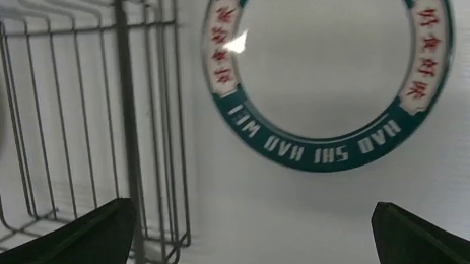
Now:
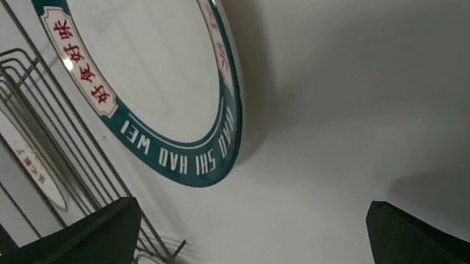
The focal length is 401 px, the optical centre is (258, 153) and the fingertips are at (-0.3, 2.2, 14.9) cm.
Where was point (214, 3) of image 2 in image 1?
[449, 61]
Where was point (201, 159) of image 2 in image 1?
[324, 152]
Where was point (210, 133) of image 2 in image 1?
[347, 135]
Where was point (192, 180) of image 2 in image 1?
[306, 166]
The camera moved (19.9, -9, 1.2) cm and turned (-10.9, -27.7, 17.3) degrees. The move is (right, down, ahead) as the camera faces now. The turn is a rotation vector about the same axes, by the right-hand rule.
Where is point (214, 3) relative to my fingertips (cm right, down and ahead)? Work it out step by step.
In image 1: (449, 61)
Lens distortion: small
Without the rotation = (449, 61) rotated by (10.9, 27.7, -17.3) degrees = (749, -225)
Shift in x = 749 - 214 = 535 px
Pixels from centre = 749 - 258 = 491 px
Depth = (focal length * move right - pixels from centre * move ahead) / shift = (401 * 19.9 - 491 * 1.2) / 535 = (7979.9 - 589.2) / 535 = 7390.7 / 535 = 13.8 cm
Right of the camera = (x - centre x) * depth / focal length = (214 - 258) * 13.8 / 401 = -1.5 cm
Down from the camera = (y - centre y) * depth / focal length = (3 - 153) * 13.8 / 401 = -5.2 cm
Offset = (right, down, depth) - fingertips = (-1.5, -5.2, 13.8) - (-0.3, 2.2, 14.9) = (-1.2, -7.4, -1.1) cm
Between the fingers? no
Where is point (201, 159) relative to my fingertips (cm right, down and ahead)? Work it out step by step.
In image 1: (324, 152)
Lens distortion: small
Without the rotation = (324, 152) rotated by (10.9, 27.7, -17.3) degrees = (545, 5)
Shift in x = 545 - 201 = 344 px
Pixels from centre = 545 - 258 = 287 px
Depth = (focal length * move right - pixels from centre * move ahead) / shift = (401 * 19.9 - 287 * 1.2) / 344 = (7979.9 - 344.4) / 344 = 7635.5 / 344 = 22.2 cm
Right of the camera = (x - centre x) * depth / focal length = (201 - 258) * 22.2 / 401 = -3.2 cm
Down from the camera = (y - centre y) * depth / focal length = (159 - 153) * 22.2 / 401 = 0.3 cm
Offset = (right, down, depth) - fingertips = (-3.2, 0.3, 22.2) - (-0.3, 2.2, 14.9) = (-2.9, -1.9, 7.3) cm
Between the fingers? no
